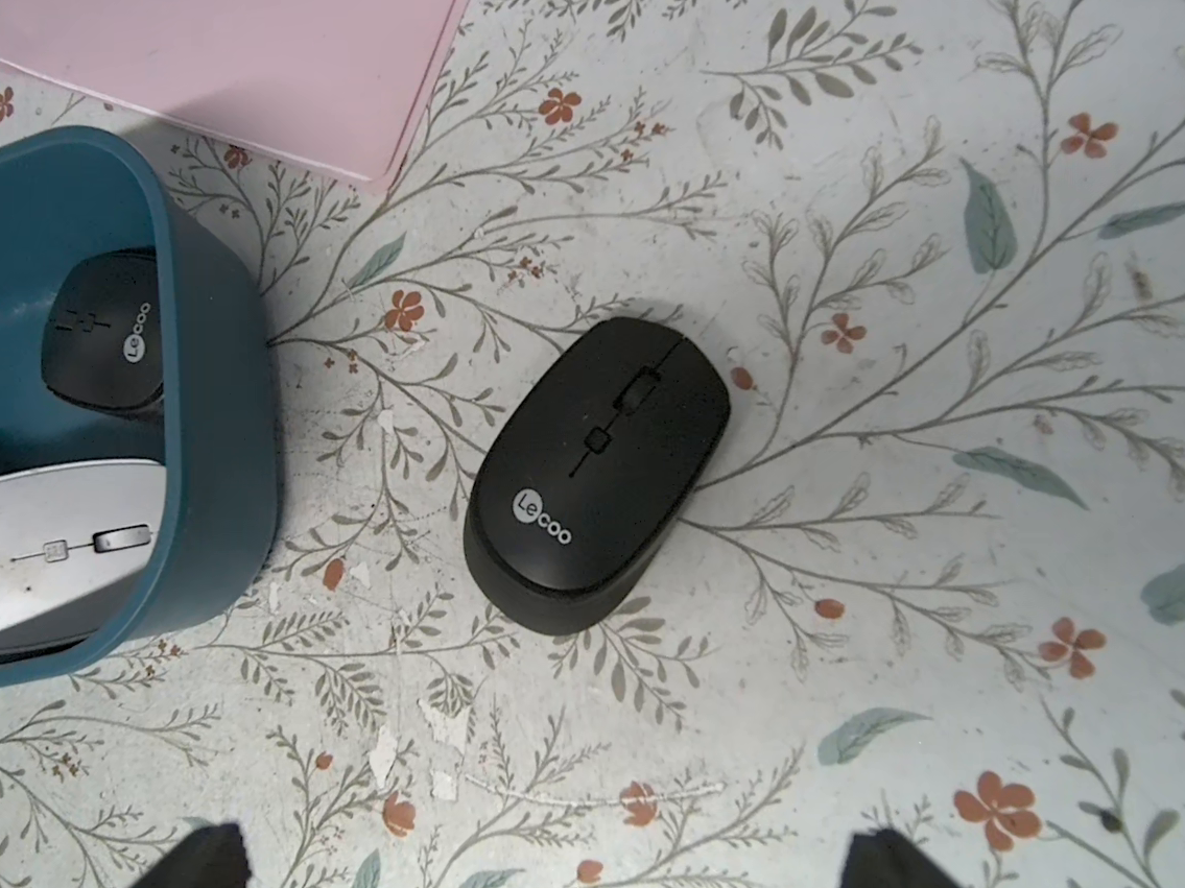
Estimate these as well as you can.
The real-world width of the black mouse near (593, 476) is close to 5.8 centimeters.
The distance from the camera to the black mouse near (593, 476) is 20.6 centimeters.
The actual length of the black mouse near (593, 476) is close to 9.8 centimeters.
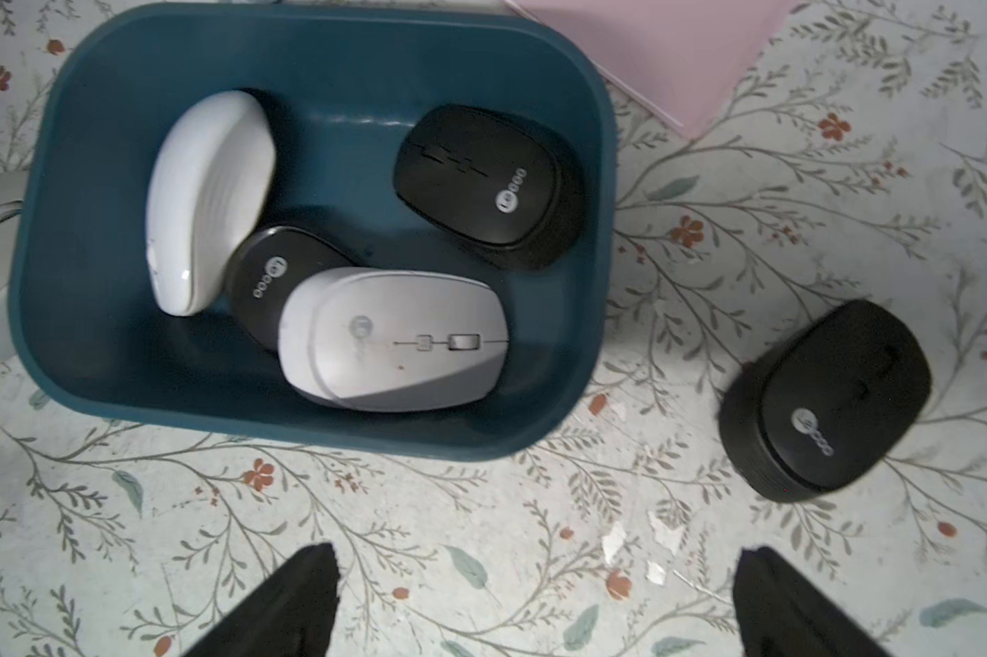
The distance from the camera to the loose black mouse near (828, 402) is 19.8 centimeters.
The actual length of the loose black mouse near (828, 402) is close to 9.9 centimeters.
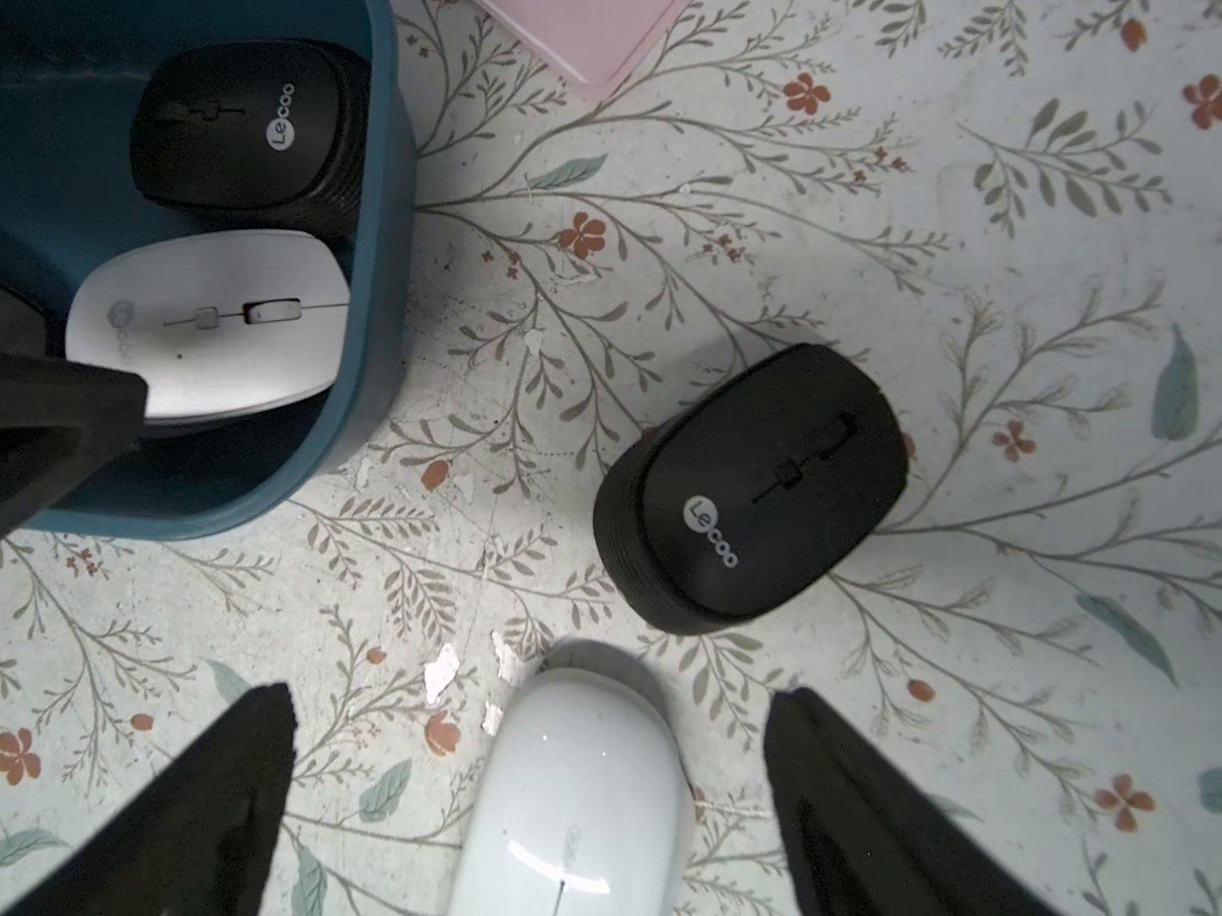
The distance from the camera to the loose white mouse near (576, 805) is 16.6 centimeters.
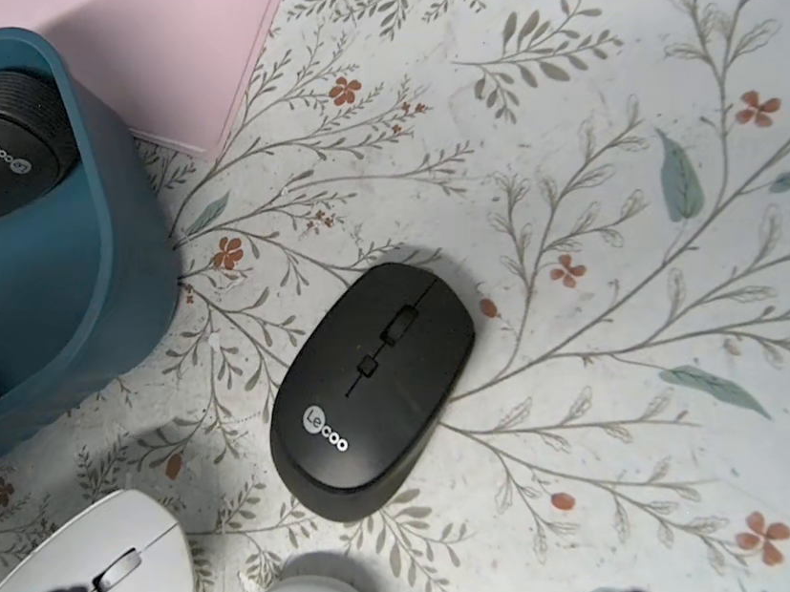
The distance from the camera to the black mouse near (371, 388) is 23.9 centimeters.
